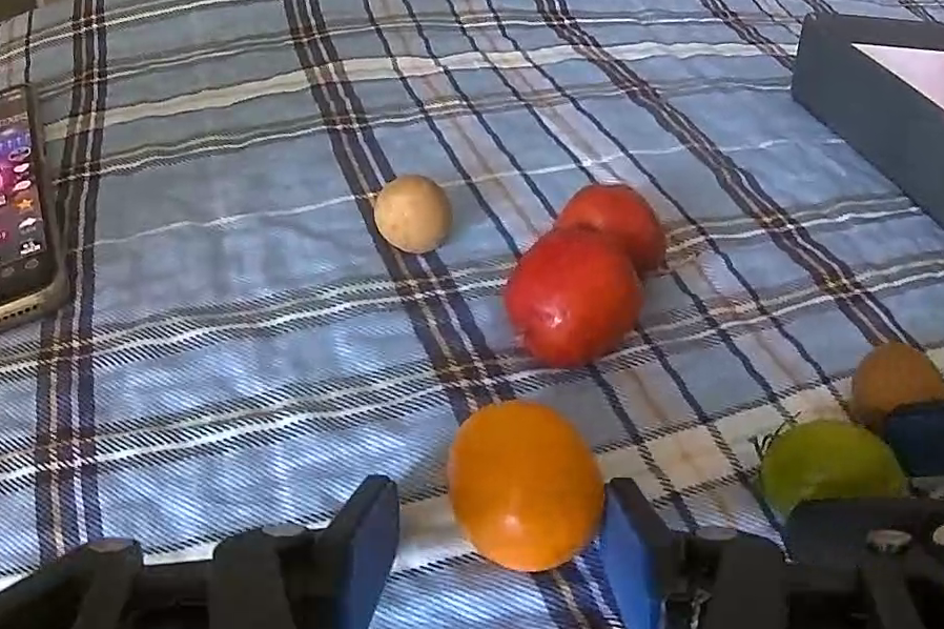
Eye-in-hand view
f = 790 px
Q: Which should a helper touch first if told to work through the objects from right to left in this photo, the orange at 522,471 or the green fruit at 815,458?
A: the green fruit
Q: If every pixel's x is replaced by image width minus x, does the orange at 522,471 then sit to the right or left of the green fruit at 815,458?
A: right
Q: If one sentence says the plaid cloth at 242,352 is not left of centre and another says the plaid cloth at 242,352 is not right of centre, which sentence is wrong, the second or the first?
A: the first
